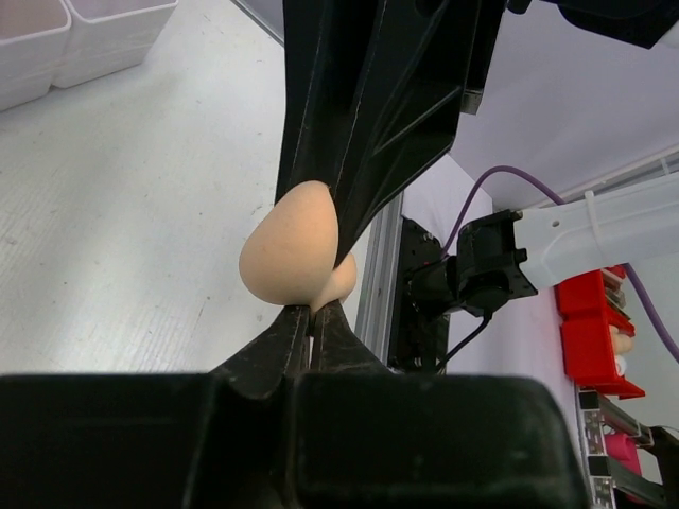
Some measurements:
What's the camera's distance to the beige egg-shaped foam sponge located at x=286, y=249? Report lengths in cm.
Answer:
11.2 cm.
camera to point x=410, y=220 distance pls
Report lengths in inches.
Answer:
21.4 in.
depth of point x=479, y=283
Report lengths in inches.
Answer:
16.0 in.
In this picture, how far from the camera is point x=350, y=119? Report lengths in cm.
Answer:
12.2 cm.
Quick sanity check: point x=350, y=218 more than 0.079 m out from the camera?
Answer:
Yep.
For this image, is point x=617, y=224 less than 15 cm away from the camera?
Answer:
Nope.
